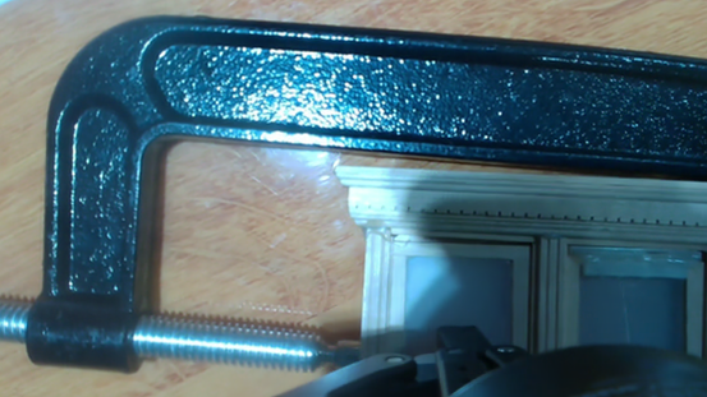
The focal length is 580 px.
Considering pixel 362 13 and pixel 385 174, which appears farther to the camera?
pixel 362 13

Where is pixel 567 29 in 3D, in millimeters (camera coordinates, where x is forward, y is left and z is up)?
(226, -83, 66)

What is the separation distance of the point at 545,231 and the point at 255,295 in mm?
116

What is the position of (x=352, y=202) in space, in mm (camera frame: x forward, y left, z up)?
(209, 0, -1)

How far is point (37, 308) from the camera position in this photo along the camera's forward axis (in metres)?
0.215

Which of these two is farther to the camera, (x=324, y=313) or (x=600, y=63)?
(x=324, y=313)

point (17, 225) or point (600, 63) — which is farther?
point (17, 225)

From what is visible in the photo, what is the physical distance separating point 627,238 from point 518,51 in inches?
3.09

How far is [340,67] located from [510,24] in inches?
2.74

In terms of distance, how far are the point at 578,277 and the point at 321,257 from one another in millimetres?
98

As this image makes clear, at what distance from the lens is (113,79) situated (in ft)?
0.711

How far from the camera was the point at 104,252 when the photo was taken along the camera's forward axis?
0.220 m

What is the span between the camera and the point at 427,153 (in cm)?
21.2

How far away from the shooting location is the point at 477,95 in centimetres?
21.5

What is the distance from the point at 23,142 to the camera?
232 millimetres

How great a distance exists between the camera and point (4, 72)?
0.230 m

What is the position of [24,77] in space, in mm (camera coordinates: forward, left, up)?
(230, 129, 48)

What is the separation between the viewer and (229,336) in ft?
0.720

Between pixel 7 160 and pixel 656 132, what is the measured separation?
25.1 centimetres

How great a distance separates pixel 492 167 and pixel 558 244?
3.7cm

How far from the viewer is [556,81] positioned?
0.215 m
